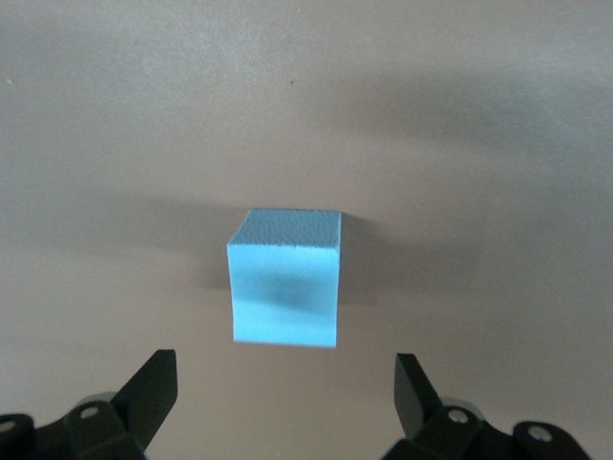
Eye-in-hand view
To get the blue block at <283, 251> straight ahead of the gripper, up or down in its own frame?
up
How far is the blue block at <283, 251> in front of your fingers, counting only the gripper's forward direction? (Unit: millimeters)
21
